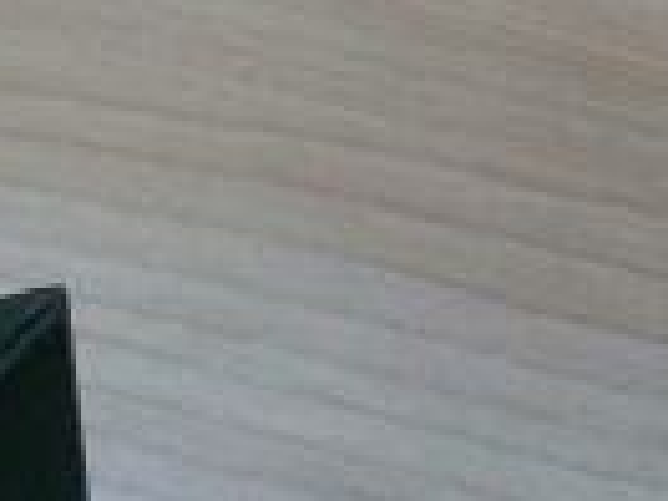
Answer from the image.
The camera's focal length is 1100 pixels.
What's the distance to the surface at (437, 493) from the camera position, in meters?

Estimated at 0.124 meters.

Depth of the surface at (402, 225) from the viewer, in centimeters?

14.5 centimeters from the camera.

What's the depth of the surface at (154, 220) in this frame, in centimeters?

Roughly 14.9 centimeters from the viewpoint.

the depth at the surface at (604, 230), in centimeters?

The camera is 14.2 centimeters from the surface at (604, 230).

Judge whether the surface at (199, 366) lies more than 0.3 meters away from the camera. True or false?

False.

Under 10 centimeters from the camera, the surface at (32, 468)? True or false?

True.

